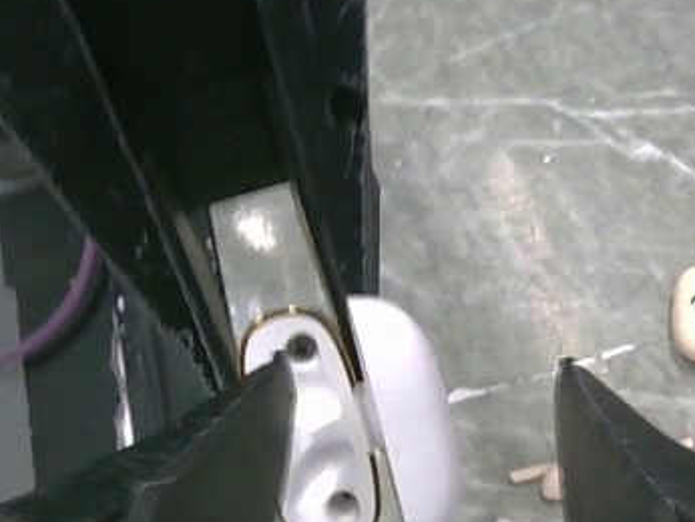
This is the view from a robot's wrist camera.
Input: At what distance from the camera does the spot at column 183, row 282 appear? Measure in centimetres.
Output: Depth: 16.6 centimetres.
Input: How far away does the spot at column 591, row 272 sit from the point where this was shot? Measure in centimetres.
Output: 43.5 centimetres, roughly.
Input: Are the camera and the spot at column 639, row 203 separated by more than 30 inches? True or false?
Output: False.
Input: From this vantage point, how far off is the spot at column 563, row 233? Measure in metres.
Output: It's about 0.446 metres away.
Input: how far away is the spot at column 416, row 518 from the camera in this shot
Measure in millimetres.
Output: Somewhere near 152 millimetres.
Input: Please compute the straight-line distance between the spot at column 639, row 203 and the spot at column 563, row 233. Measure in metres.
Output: About 0.049 metres.
